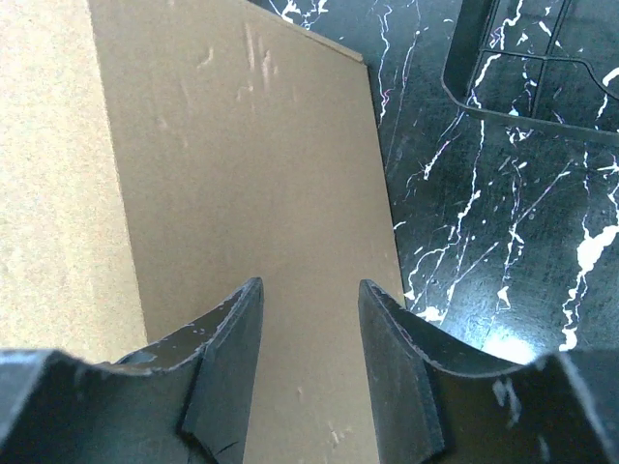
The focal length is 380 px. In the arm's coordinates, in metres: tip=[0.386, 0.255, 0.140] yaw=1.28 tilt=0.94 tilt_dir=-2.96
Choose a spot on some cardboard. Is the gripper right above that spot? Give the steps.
Cardboard: pixel (239, 115)
Spot straight below the gripper: (410, 252)
Gap right in the picture ≈ -0.033 m
Gap up in the picture ≈ 0.069 m
Picture right, in the arm's axes = (cos(yaw), sin(yaw)) = (cos(1.28), sin(1.28)) = (0.287, 0.958)
Picture up, in the arm's axes = (-sin(yaw), cos(yaw)) = (-0.958, 0.287)
Move = gap right × picture right + gap up × picture up = -0.033 × (0.287, 0.958) + 0.069 × (-0.958, 0.287) = (-0.076, -0.012) m
New position = tip + move = (0.386, 0.255) + (-0.076, -0.012) = (0.310, 0.243) m
Distance to move = √((-0.076)² + (-0.012)²) = 0.077 m
Lined up (within 0.02 m)? 0.077 ≥ 0.02, so no
